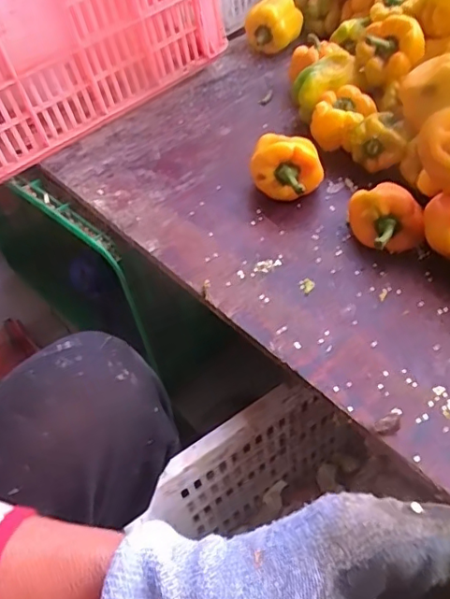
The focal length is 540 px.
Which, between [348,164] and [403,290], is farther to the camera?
[348,164]

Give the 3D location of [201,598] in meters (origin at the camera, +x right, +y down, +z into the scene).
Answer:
(-0.009, 0.109, 0.195)

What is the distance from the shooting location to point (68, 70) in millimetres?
727

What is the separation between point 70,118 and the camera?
0.789m

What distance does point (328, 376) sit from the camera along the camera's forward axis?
18.74 inches

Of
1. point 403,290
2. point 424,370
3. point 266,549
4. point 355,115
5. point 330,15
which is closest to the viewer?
point 266,549

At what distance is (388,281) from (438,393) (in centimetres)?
13.8

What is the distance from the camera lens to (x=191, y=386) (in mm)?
896

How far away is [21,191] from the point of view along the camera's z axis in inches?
29.30

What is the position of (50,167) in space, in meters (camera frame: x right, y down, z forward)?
(-0.241, -0.181, 0.745)

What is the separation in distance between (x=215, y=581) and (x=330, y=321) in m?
0.350

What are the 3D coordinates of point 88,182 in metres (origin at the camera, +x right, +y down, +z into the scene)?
(-0.179, -0.153, 0.709)

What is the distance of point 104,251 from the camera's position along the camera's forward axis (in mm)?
665

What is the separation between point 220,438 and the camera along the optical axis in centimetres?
53.6

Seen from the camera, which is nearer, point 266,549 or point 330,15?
point 266,549

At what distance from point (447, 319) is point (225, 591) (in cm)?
39.3

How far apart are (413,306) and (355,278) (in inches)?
2.56

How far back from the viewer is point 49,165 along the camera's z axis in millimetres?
747

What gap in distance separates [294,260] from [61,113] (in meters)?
0.426

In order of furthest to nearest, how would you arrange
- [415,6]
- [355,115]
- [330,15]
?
[330,15] > [415,6] > [355,115]

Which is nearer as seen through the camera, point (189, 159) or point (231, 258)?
point (231, 258)

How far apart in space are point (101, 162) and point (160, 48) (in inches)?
8.00

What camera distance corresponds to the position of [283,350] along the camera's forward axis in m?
0.501
